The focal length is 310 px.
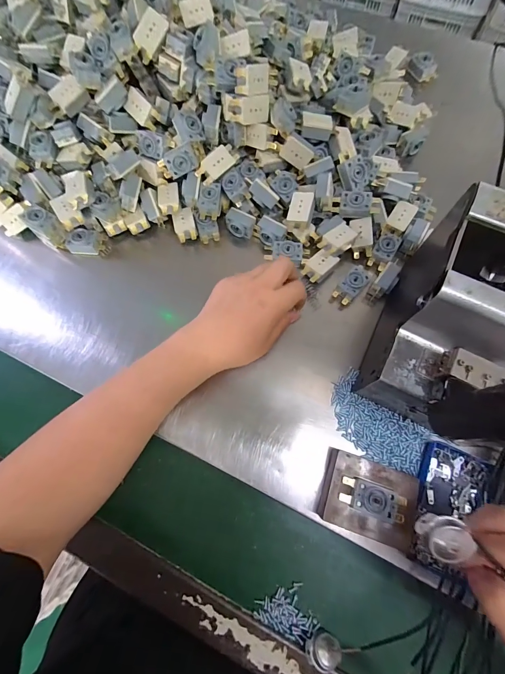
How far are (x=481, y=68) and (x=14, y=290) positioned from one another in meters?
0.78

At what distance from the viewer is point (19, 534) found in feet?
0.79

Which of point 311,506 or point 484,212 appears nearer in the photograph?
point 484,212

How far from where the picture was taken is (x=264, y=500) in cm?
32.7

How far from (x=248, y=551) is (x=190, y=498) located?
3.11 inches

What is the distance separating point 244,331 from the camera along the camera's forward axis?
0.31 meters

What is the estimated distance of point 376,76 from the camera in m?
0.43

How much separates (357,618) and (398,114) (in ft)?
2.05

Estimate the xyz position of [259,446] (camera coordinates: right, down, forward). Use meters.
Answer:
(0.007, 0.117, 0.326)

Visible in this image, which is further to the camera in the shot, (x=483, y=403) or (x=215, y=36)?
(x=215, y=36)

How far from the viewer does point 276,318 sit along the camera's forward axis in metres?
0.32

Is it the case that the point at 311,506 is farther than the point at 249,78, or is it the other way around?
the point at 249,78

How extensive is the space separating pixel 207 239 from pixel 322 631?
1.448 feet

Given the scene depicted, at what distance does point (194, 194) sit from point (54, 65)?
24.2 centimetres

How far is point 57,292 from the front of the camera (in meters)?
0.39

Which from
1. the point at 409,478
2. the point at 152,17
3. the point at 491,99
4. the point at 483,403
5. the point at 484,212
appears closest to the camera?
the point at 483,403

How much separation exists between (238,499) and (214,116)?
1.485 ft

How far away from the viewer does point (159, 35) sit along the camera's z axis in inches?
13.89

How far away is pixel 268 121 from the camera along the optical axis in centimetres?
37.5

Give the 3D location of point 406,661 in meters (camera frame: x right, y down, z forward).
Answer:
(0.126, 0.267, 0.252)

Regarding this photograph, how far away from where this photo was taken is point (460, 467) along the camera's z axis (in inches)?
12.22

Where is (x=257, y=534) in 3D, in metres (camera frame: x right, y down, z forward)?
(0.006, 0.204, 0.317)

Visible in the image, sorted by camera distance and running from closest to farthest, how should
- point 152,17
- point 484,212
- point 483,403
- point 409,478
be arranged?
1. point 483,403
2. point 484,212
3. point 409,478
4. point 152,17
